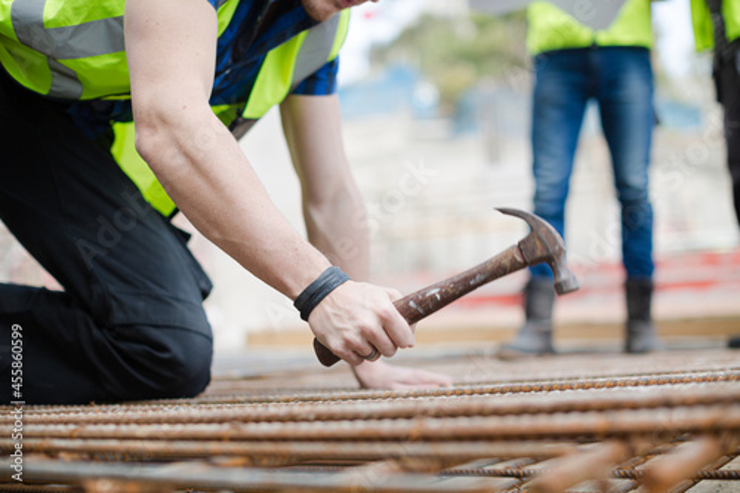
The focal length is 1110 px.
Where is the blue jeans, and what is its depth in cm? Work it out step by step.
Location: (620, 133)
Opposite edges: (585, 51), (629, 276)
Size in the image = √((629 - 585)² + (276 - 51)²) = 229 px
True size ≈ 78.5 cm
Distance from the camera = focal length · true size / size in the image = 1110 · 78.5 / 229 = 380.5 cm
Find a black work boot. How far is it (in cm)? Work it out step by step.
Location: (535, 322)
Opposite edges: (524, 356), (546, 279)
Size in the image = √((546 - 524)² + (356 - 279)²) = 80 px
True size ≈ 27.2 cm
Distance from the camera = focal length · true size / size in the image = 1110 · 27.2 / 80 = 377.4 cm
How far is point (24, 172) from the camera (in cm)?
250.4
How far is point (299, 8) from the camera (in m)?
2.394
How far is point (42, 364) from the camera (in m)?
2.460
